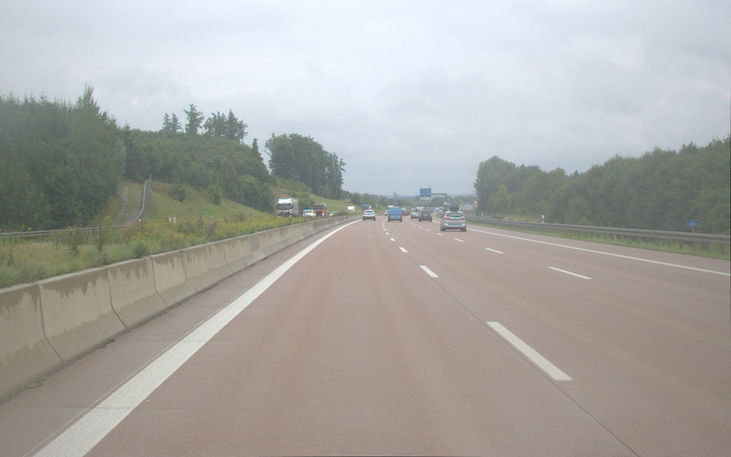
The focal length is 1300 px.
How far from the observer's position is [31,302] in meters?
11.5

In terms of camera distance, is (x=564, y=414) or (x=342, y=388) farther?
(x=342, y=388)

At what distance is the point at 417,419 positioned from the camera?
943 centimetres

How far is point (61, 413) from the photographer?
9575mm

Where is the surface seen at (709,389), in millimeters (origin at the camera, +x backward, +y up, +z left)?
(-11243, -1417, -2982)

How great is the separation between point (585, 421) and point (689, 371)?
328cm

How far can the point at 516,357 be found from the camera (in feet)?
44.3

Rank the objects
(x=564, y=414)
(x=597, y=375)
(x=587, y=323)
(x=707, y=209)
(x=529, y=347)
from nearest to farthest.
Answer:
(x=564, y=414) < (x=597, y=375) < (x=529, y=347) < (x=587, y=323) < (x=707, y=209)

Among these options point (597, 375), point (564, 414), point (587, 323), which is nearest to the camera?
point (564, 414)

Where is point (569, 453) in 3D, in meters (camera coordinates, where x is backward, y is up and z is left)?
(-8.25, -1.44, -1.31)

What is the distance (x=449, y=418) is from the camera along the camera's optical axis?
31.5ft

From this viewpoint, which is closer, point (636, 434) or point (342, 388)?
point (636, 434)

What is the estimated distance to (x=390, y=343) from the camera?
1485 centimetres

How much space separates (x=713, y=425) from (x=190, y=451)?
12.5 feet

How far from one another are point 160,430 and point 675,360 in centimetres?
642

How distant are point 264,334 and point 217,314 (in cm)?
289

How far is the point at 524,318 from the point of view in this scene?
18.5m

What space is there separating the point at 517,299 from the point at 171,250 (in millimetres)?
6011

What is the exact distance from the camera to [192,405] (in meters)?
10.0

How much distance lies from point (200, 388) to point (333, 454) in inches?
115

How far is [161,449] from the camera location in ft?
27.2

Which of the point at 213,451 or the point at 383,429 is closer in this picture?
the point at 213,451

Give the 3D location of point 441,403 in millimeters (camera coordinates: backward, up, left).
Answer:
(-10309, -1408, -617)
